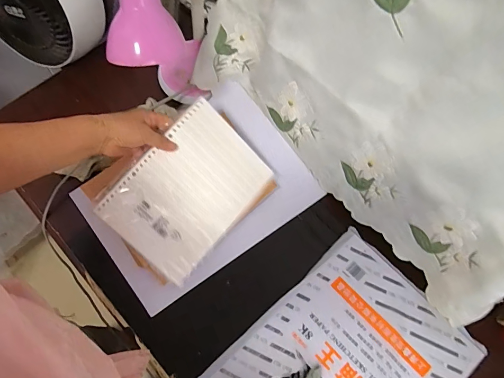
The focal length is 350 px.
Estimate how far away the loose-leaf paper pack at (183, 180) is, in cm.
57.3
